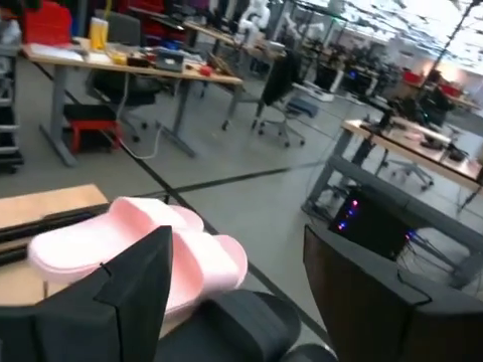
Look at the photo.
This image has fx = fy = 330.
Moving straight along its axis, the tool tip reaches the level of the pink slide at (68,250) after 23.6 cm.
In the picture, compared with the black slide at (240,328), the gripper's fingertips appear higher.
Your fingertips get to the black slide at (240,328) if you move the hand 2.5 cm to the right, 19.8 cm down and 16.0 cm forward.
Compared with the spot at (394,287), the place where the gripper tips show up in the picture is higher.
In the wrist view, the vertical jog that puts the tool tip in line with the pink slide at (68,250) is 15.5 cm down.
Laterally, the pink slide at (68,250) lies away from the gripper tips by 17.4 cm to the left.
